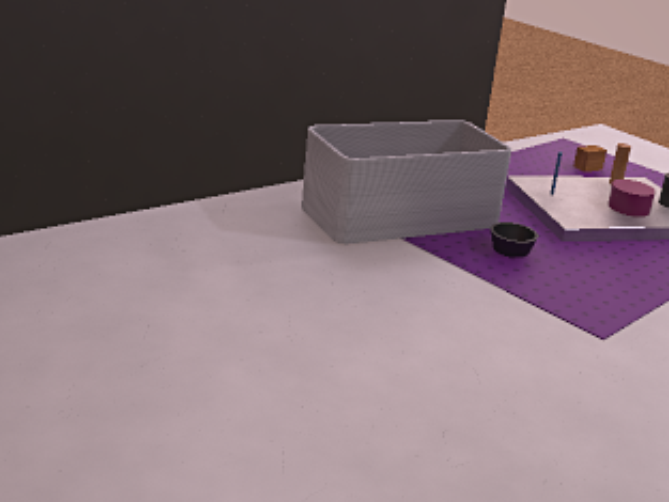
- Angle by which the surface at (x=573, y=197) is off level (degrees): 0
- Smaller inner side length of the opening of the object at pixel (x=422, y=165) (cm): 10
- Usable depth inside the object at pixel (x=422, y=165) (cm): 9
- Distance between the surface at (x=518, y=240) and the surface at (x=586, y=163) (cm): 30
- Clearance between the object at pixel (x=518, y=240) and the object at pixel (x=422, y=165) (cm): 3
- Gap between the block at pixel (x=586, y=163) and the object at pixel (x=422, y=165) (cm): 23
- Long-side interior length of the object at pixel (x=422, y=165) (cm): 20
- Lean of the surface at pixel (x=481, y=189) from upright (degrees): 0
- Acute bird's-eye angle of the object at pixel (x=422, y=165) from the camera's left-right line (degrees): 24
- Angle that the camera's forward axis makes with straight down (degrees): 64
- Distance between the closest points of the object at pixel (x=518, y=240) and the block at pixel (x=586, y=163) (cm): 29
